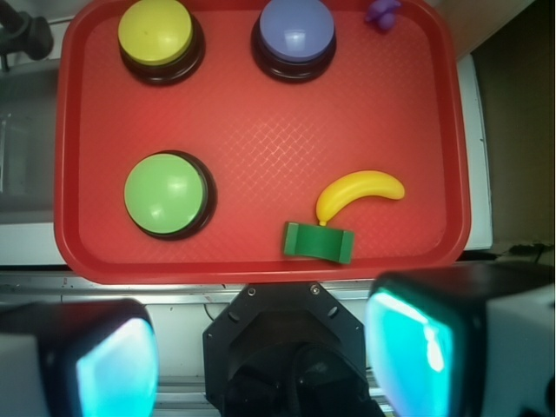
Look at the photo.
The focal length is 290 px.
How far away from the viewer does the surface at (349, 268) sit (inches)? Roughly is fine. Around 11 inches
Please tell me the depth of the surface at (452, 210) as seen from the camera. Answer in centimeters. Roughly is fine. Around 29 centimeters
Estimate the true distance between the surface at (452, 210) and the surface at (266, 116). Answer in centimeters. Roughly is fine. Around 21 centimeters
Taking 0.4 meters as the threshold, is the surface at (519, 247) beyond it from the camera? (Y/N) N
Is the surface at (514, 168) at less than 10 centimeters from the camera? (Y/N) N
